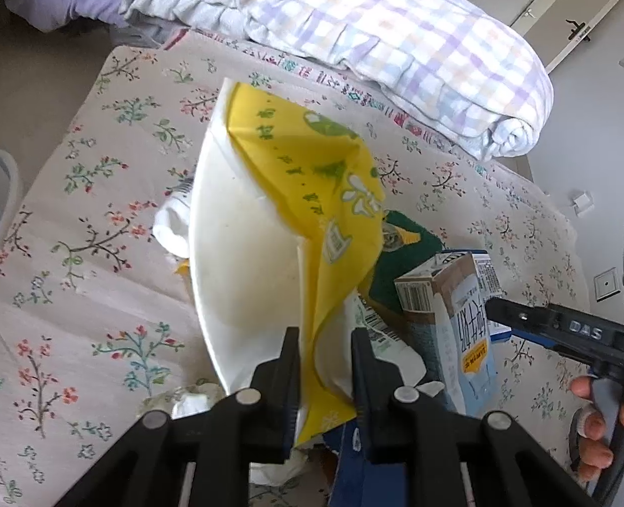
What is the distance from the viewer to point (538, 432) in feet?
0.75

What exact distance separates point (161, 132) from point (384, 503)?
304mm

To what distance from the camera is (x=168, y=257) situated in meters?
0.19

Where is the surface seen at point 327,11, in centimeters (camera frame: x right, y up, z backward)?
(1.5, 29.7, -29.3)

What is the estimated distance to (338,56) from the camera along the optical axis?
30.8 centimetres

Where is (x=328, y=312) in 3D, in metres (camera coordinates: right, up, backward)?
(0.005, -0.019, -0.100)

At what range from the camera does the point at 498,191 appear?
1.313 feet

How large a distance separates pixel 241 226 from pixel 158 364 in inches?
4.10

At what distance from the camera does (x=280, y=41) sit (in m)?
0.33

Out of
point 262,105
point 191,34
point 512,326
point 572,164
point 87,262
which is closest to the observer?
point 262,105

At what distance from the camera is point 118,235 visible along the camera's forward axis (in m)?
0.18

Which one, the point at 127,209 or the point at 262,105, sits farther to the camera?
the point at 127,209

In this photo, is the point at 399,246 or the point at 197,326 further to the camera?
the point at 399,246

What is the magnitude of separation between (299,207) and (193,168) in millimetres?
152

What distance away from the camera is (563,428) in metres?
0.25

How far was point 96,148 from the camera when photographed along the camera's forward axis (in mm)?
198

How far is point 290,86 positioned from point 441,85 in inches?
7.11

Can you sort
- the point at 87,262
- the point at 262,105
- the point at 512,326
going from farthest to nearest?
the point at 512,326 → the point at 87,262 → the point at 262,105

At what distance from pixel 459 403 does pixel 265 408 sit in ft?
0.48

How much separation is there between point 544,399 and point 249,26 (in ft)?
1.93

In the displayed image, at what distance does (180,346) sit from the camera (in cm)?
16.6

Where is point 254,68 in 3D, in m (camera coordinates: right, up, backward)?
(-0.069, 0.216, -0.309)

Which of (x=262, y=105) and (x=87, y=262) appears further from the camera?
(x=87, y=262)
